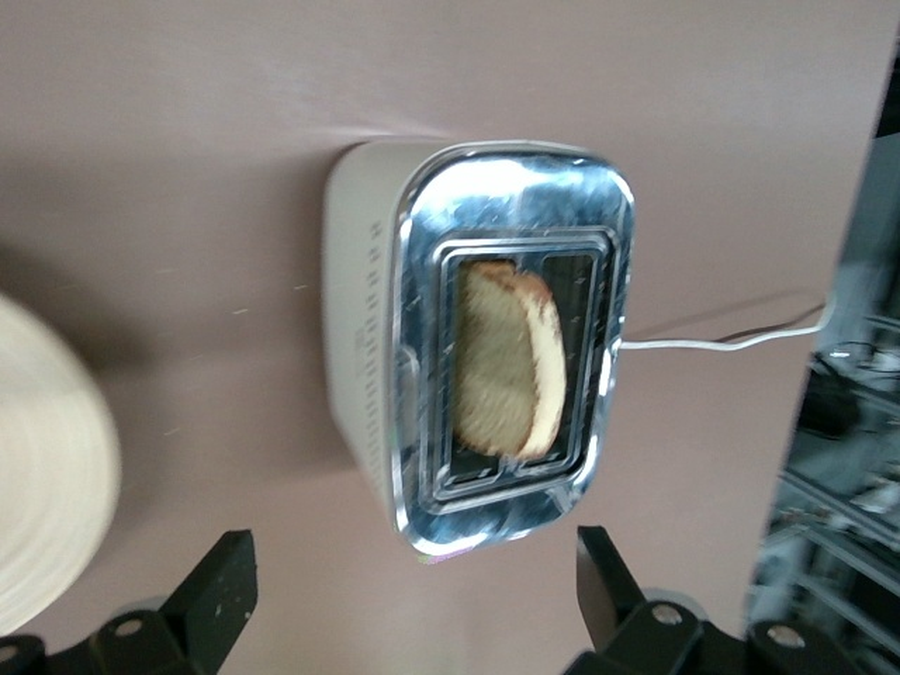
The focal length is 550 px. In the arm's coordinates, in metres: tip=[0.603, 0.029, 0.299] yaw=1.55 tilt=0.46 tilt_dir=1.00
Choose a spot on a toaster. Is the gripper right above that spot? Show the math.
Toaster: pixel (416, 210)
Where the gripper would land: (284, 294)
Gap right in the picture ~ 0.048 m
Gap up in the picture ~ 0.081 m
Picture right, in the arm's axes = (cos(yaw), sin(yaw)) = (cos(1.55), sin(1.55)) = (0.021, 1.000)
Picture up, in the arm's axes = (-sin(yaw), cos(yaw)) = (-1.000, 0.021)
Move = gap right * picture right + gap up * picture up = 0.048 * (0.021, 1.000) + 0.081 * (-1.000, 0.021) = (-0.080, 0.050) m
New position = tip + move = (0.603, 0.029) + (-0.080, 0.050) = (0.523, 0.079) m
Distance to move = sqrt((-0.080)**2 + 0.050**2) = 0.094 m
Lined up (within 0.02 m)? 0.094 >= 0.02, so no
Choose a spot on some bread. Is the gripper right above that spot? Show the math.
Bread: pixel (511, 359)
Where the gripper would land: (284, 294)
Gap right in the picture ~ 0.087 m
Gap up in the picture ~ 0.007 m (measured in the arm's xy plane; from this camera angle, the point appears below the landing spot)
Picture right, in the arm's axes = (cos(yaw), sin(yaw)) = (cos(1.55), sin(1.55)) = (0.021, 1.000)
Picture up, in the arm's axes = (-sin(yaw), cos(yaw)) = (-1.000, 0.021)
Move = gap right * picture right + gap up * picture up = 0.087 * (0.021, 1.000) + 0.007 * (-1.000, 0.021) = (-0.005, 0.087) m
New position = tip + move = (0.603, 0.029) + (-0.005, 0.087) = (0.598, 0.116) m
Distance to move = sqrt((-0.005)**2 + 0.087**2) = 0.087 m
Lined up (within 0.02 m)? 0.087 >= 0.02, so no
